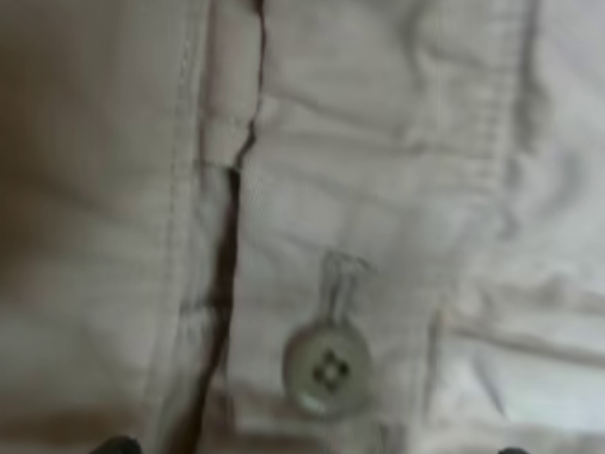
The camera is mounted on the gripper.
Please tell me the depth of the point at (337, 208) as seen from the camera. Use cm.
11.5 centimeters
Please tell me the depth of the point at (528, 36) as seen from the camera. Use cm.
11.8 centimeters
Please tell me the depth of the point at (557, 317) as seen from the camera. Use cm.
14.0 centimeters
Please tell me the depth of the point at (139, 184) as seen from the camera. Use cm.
10.4 centimeters
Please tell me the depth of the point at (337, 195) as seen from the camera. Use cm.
11.4 centimeters
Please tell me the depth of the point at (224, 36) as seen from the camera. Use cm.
10.3 centimeters
